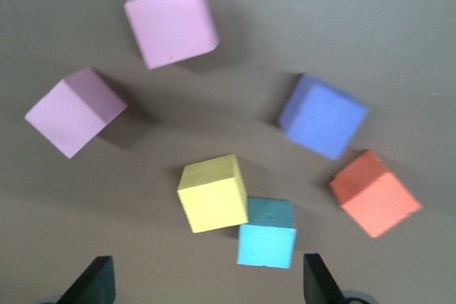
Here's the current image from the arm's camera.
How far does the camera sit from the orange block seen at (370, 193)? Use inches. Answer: about 13.3 inches
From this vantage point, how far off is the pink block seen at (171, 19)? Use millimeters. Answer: about 281 millimeters
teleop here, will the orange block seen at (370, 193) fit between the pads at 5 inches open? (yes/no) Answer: yes
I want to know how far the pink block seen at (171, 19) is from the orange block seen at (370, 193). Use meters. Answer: about 0.263 meters
